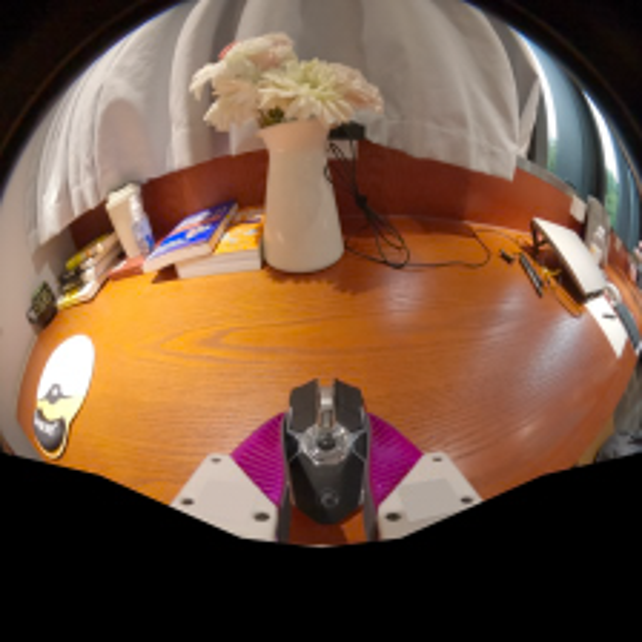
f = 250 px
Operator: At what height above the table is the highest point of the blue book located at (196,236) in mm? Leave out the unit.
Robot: 64
